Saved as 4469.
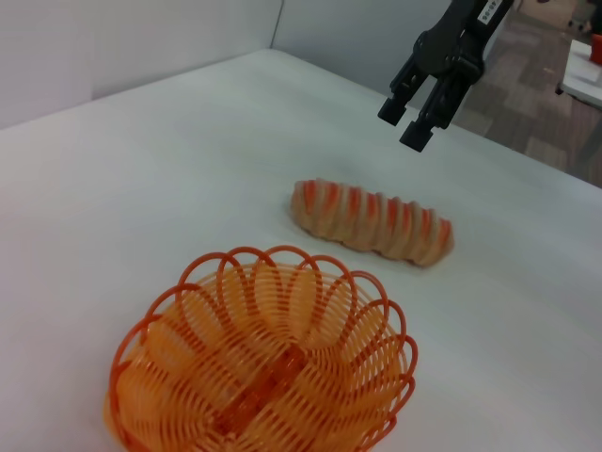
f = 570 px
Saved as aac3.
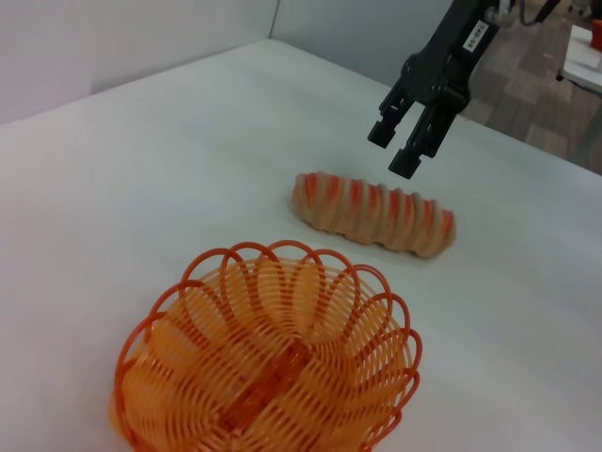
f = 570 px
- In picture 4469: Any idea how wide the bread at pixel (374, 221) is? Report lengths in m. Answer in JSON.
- {"answer_m": 0.051}
